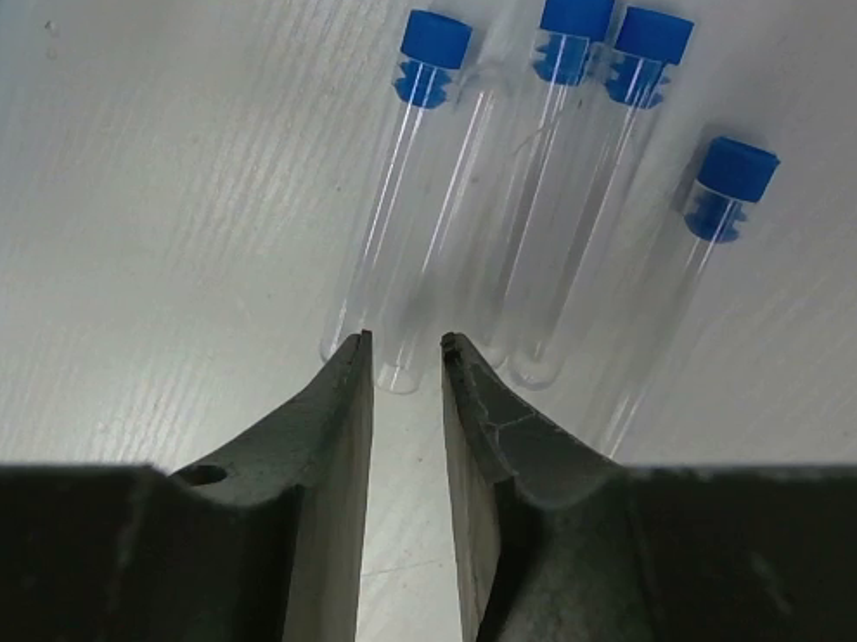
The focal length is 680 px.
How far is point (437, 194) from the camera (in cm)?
15.0
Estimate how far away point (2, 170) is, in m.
0.166
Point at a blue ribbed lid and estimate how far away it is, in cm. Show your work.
Position in the image: (655, 35)
Edge pixels: (621, 26), (686, 43)
Span in pixels = sqrt((686 - 621)^2 + (43 - 26)^2) = 67 px
Real span: about 1.2 cm
Depth = focal length * real span / span in pixels = 680 * 1.2 / 67 = 12.2 cm
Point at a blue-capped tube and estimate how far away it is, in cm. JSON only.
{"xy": [736, 172], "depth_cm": 12.9}
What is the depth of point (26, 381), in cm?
18.8
